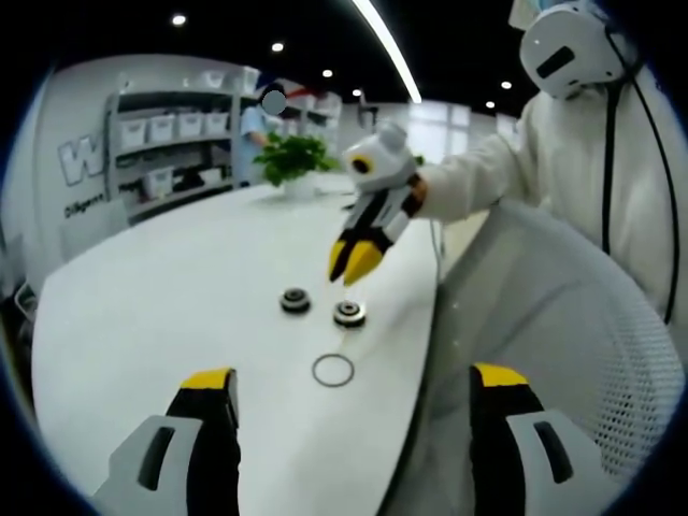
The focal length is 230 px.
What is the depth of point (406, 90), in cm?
409.7
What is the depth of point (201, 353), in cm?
21.9
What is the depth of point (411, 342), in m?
0.264
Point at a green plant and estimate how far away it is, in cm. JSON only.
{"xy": [292, 156], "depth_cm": 83.0}
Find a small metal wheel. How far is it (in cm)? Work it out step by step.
Location: (295, 301)
Edges: (280, 301), (310, 301)
Apparent span = 310 - 280 = 30 px
Actual span ≈ 4.1 cm
Depth = focal length × actual span / apparent span = 230 × 4.1 / 30 = 31.4 cm
